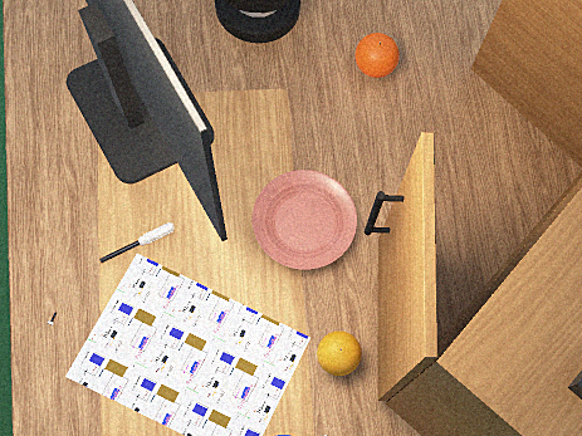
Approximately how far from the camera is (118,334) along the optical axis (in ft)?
4.25

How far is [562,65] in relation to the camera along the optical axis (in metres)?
1.24

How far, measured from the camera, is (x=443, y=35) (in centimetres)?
147.0

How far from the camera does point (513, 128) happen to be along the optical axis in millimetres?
1418

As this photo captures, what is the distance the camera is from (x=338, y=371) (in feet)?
4.07

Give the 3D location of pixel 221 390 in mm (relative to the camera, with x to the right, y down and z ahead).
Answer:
(-102, 256, 1273)

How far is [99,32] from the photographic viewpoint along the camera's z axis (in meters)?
1.14

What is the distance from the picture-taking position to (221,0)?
1.44 meters

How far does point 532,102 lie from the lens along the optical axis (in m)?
1.37

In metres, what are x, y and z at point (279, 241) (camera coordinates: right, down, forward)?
(-0.017, 0.038, 1.340)

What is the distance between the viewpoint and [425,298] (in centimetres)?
89.2

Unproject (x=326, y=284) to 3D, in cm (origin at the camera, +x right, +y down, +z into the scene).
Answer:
(5.5, 10.4, 132.9)
